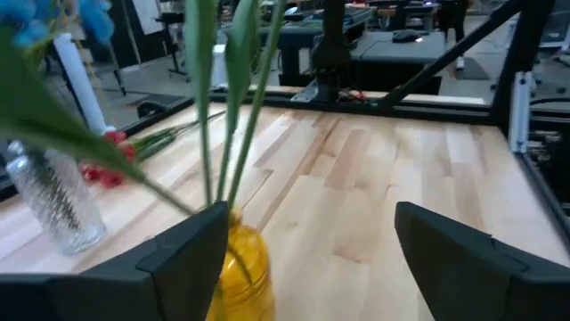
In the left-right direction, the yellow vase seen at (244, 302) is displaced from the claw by 4 centimetres to the left.
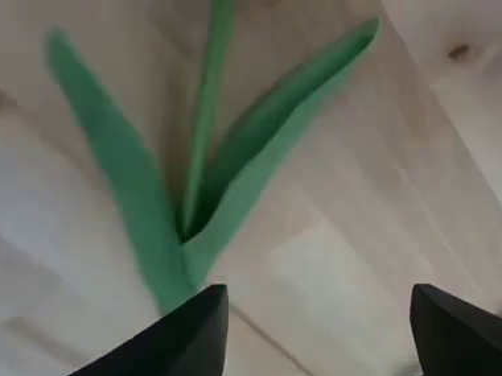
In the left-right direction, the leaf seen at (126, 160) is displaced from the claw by 6 centimetres to the left.
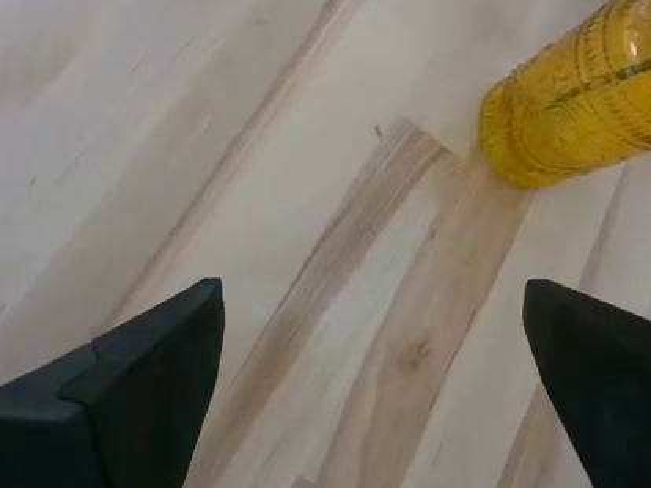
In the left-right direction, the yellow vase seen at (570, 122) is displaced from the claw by 9 centimetres to the right.
